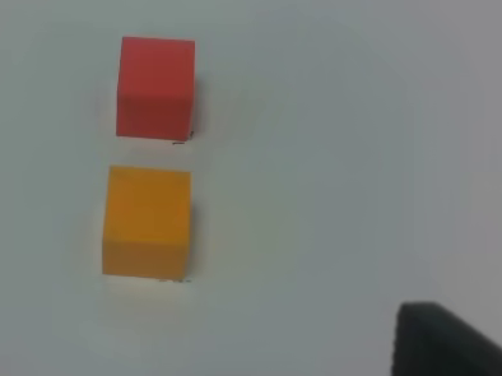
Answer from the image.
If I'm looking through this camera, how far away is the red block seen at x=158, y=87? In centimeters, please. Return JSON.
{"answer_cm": 41.0}
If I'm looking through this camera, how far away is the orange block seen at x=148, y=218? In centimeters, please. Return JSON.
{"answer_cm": 36.7}
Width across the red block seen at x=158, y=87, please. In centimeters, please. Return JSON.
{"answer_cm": 4.0}
